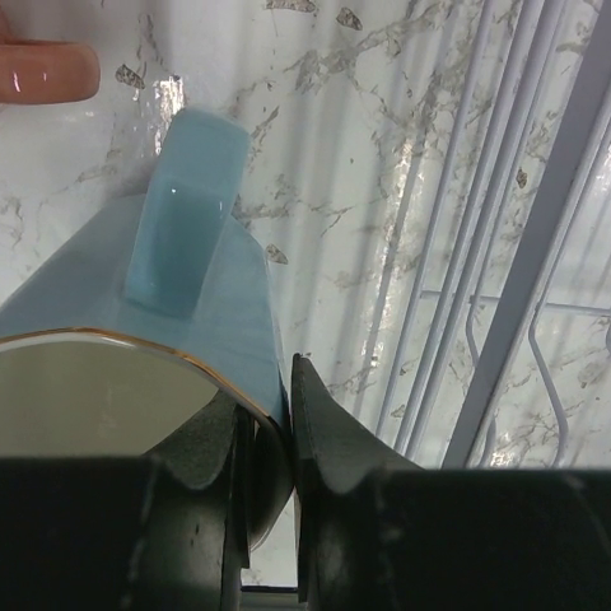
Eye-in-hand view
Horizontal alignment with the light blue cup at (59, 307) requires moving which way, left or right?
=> left
